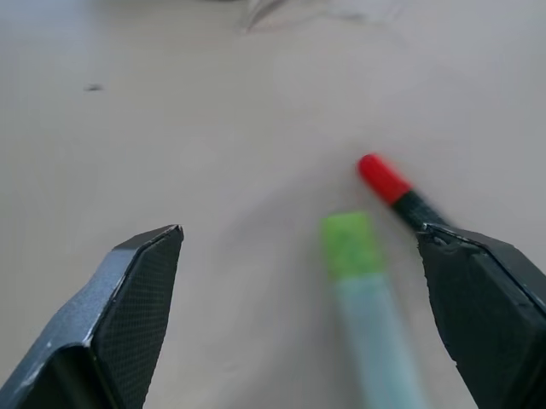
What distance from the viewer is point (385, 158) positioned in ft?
0.711

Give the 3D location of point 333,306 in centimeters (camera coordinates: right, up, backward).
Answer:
(3.2, -5.0, -16.4)

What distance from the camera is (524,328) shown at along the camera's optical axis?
0.192 ft

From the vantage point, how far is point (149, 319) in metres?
0.075

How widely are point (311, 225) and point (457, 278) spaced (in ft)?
0.369

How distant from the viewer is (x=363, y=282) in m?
0.170

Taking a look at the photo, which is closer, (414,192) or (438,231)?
(438,231)

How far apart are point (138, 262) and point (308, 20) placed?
0.279 m

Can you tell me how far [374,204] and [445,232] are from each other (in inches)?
4.49

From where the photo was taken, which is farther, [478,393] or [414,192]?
[414,192]

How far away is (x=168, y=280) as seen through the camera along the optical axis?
0.091 metres

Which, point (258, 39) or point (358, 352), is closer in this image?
point (358, 352)

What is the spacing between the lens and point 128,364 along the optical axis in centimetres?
6.5

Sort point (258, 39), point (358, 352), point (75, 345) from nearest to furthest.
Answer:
point (75, 345) → point (358, 352) → point (258, 39)

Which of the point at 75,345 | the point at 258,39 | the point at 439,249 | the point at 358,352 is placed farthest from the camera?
the point at 258,39

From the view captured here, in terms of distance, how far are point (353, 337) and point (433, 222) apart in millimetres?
80

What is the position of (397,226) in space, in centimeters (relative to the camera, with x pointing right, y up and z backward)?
(7.4, -1.2, -19.3)

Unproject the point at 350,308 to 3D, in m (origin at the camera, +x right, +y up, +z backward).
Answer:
(0.040, -0.050, -0.164)

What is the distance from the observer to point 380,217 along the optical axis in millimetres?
195

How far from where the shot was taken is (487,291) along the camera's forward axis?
68mm

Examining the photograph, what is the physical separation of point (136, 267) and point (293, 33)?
0.856 feet

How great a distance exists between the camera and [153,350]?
0.256 feet

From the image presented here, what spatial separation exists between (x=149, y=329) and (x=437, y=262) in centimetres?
7.3
